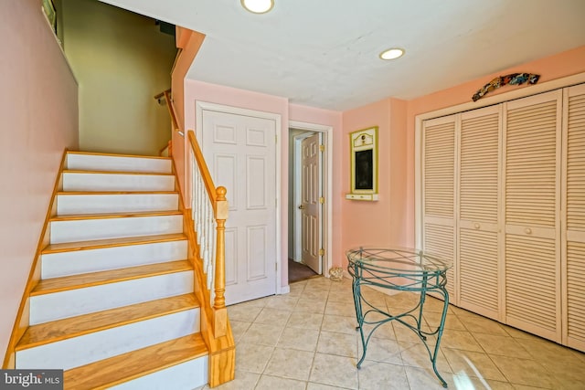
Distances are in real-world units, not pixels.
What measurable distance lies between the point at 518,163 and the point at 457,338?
5.09 ft

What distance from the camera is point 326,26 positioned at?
5.19ft

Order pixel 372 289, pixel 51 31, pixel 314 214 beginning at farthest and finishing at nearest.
pixel 314 214 > pixel 372 289 > pixel 51 31

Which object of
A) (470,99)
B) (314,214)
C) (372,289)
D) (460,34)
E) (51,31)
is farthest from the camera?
(314,214)

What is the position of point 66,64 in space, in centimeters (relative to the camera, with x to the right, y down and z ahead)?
(-225, -130, 248)

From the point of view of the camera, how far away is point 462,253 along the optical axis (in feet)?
8.30

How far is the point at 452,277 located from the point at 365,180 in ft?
4.57

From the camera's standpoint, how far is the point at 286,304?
8.61ft

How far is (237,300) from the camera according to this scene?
8.66 feet

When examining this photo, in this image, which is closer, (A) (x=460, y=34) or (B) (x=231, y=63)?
(A) (x=460, y=34)

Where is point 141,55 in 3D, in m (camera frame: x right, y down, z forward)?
(-2.23, -2.06, 3.68)

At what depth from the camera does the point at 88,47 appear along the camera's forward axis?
132 inches

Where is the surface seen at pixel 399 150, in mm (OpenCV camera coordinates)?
(1263, -527, 2938)

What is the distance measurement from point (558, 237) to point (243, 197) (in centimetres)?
270

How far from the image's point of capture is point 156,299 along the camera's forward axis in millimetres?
1781

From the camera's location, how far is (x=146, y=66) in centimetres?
371

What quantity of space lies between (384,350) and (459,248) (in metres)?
1.38

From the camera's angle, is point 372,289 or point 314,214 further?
point 314,214

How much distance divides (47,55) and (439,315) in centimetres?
392

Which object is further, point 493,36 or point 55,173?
point 55,173

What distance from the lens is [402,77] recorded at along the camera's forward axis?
7.60ft

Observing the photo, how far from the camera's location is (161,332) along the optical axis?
1594 mm

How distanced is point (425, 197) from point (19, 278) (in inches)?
133
